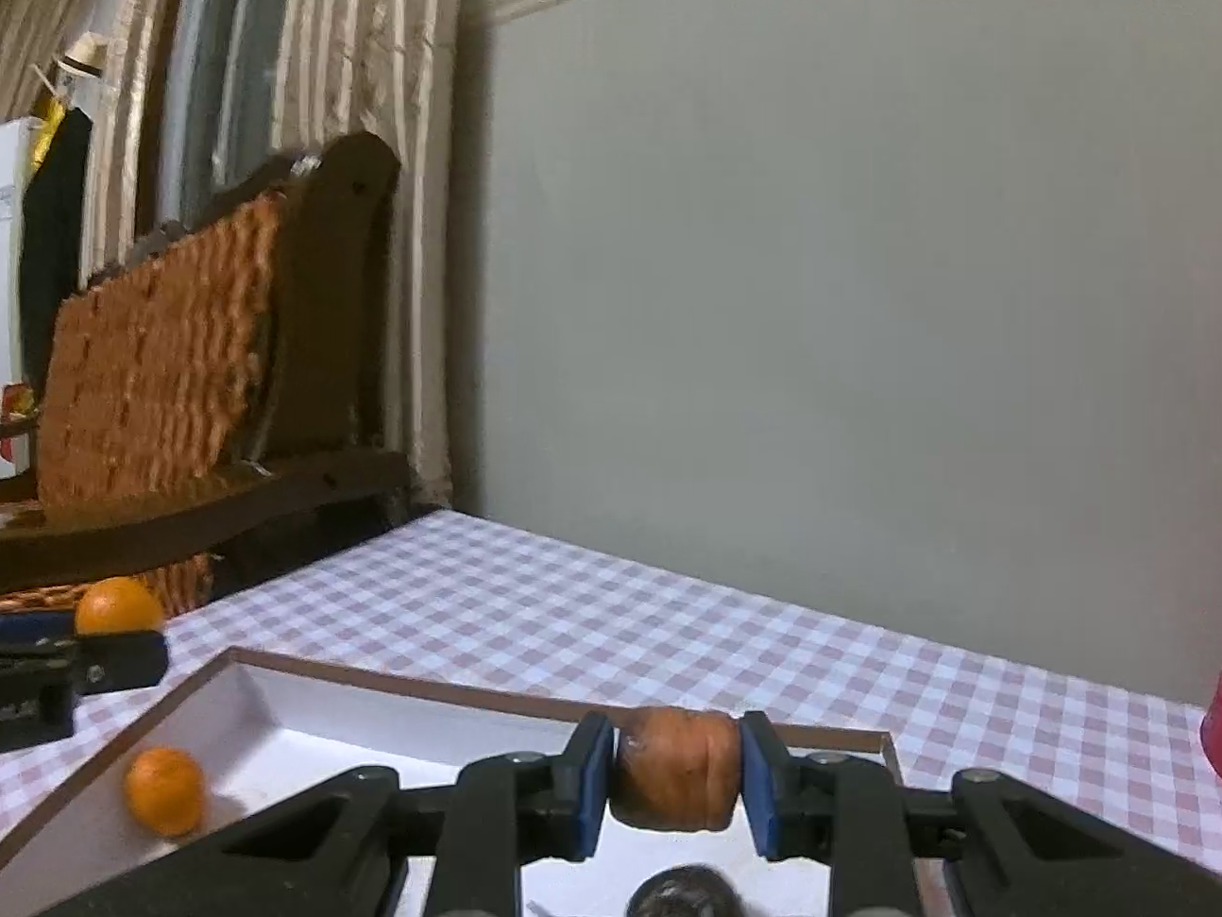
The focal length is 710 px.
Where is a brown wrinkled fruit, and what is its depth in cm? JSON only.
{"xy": [674, 768], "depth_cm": 12.5}
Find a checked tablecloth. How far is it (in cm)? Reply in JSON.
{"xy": [788, 648], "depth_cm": 44.6}
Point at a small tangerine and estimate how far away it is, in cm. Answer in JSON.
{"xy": [164, 789], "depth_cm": 22.4}
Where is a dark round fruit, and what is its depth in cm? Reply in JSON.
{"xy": [686, 895], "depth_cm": 21.3}
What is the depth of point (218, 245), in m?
0.617
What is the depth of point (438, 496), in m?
0.704
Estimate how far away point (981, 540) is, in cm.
46.5
